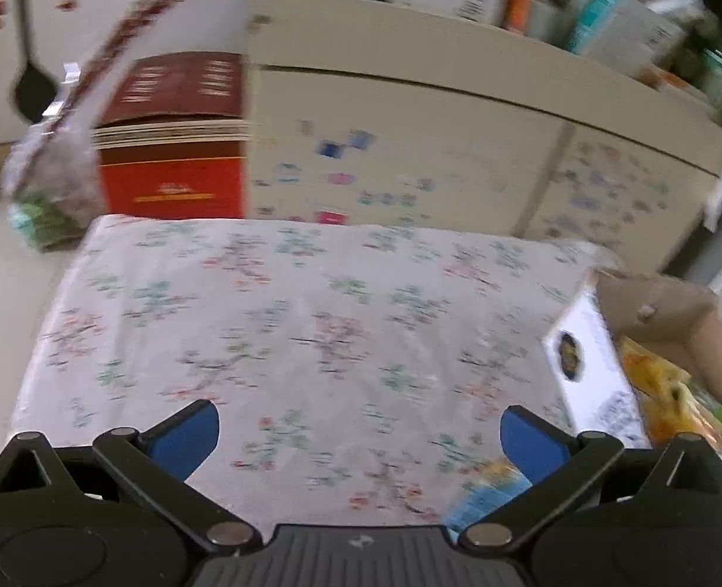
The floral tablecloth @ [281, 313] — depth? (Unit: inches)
~12.6 inches
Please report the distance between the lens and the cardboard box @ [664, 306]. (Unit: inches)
~13.0 inches
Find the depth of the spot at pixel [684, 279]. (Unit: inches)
~21.3 inches
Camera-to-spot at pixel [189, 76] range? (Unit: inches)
~22.0 inches
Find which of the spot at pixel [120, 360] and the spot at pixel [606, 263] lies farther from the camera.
the spot at pixel [606, 263]
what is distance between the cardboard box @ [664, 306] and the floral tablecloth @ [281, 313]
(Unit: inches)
~13.2 inches
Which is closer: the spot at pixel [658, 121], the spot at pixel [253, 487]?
the spot at pixel [253, 487]
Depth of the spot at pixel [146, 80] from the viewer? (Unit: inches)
~21.3 inches
